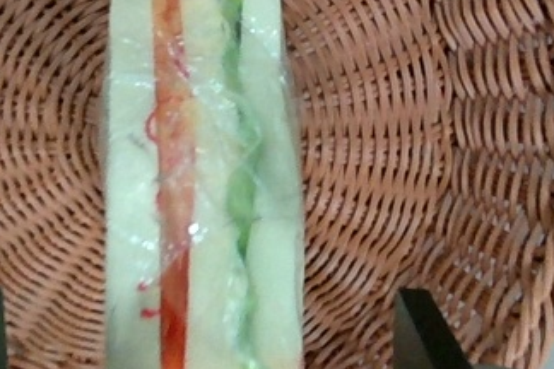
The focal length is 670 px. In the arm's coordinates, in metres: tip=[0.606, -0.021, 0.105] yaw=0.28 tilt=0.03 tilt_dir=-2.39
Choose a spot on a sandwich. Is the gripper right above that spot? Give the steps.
Sandwich: at (202, 255)
Going straight down, the gripper lands at: (205, 297)
Gap right in the picture ≈ 0.000 m
Gap up in the picture ≈ 0.014 m
Picture right, in the arm's axes = (cos(yaw), sin(yaw)) = (cos(0.28), sin(0.28)) = (0.961, 0.276)
Picture up, in the arm's axes = (-sin(yaw), cos(yaw)) = (-0.276, 0.961)
Move = gap right · picture right + gap up · picture up = 0.000 · (0.961, 0.276) + 0.014 · (-0.276, 0.961) = (-0.004, 0.013) m
Target = tip + move = (0.606, -0.021) + (-0.004, 0.013) = (0.602, -0.008) m
Length of the move = √((-0.004)² + 0.013²) = 0.014 m
Lined up (within 0.02 m)? 0.014 < 0.02, so yes
